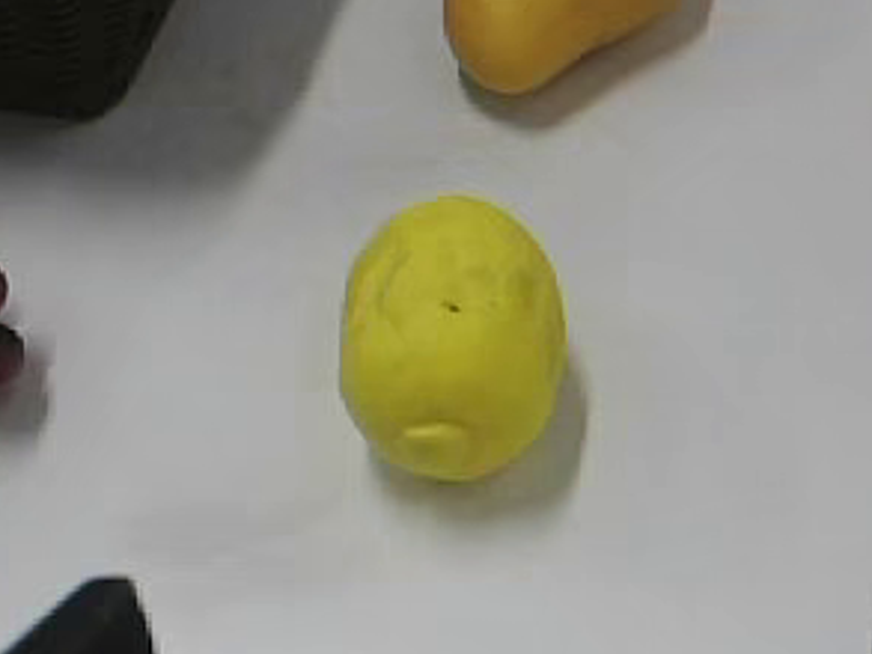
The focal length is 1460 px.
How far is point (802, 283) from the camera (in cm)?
43.0
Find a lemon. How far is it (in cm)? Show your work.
Position in the image: (456, 313)
Edge pixels: (453, 197), (453, 480)
Size in the image = 480 − 197 = 283 px
Actual size ≈ 7.2 cm
Distance = focal length × actual size / size in the image = 1460 × 7.2 / 283 = 37.1 cm
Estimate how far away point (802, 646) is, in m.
0.359
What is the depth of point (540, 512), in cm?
38.0
